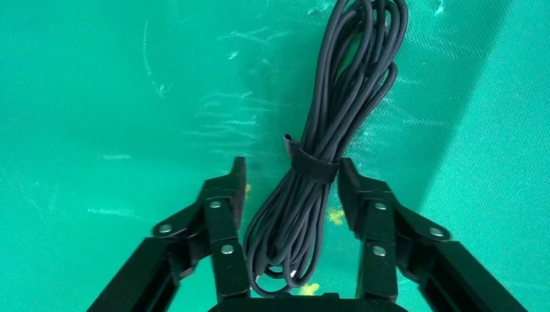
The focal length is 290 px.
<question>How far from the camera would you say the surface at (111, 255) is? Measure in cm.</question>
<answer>21.9</answer>
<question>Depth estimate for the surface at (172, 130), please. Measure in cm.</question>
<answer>18.2</answer>
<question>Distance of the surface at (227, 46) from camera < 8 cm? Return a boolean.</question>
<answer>False</answer>
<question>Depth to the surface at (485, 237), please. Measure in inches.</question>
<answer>7.2</answer>
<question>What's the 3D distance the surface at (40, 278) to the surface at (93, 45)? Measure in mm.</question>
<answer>196</answer>
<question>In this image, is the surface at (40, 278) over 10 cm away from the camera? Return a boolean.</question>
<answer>True</answer>
